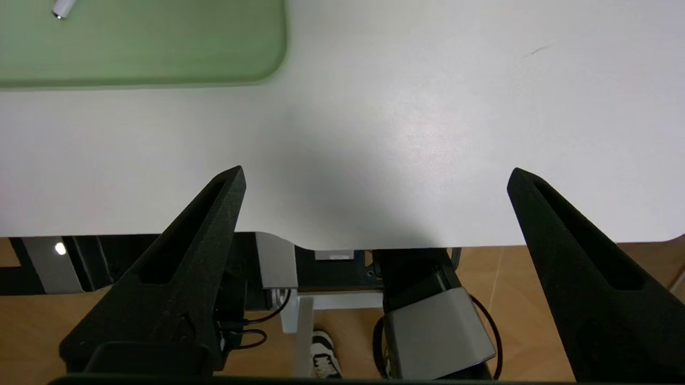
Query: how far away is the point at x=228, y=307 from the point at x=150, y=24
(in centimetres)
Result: around 40.0 cm
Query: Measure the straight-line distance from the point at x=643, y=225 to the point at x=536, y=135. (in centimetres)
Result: around 16.3 cm
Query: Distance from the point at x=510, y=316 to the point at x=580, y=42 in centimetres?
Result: around 130.8 cm
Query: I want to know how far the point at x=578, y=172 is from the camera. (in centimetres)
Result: around 32.6 cm
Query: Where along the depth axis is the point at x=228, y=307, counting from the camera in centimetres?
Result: around 52.6 cm
